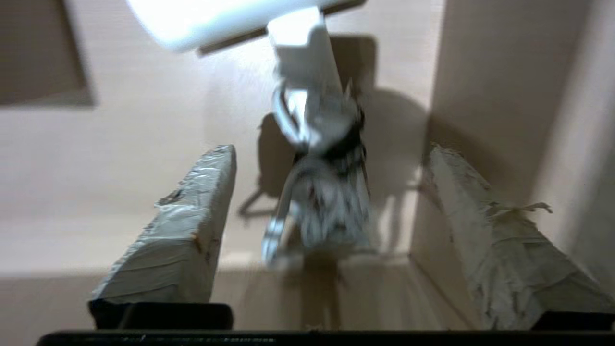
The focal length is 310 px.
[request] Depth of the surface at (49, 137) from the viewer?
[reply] 0.470 meters
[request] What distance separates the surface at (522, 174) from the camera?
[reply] 0.285 meters
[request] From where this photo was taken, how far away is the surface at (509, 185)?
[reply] 0.303 meters
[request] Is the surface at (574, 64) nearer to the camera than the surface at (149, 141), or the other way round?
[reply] the surface at (574, 64)
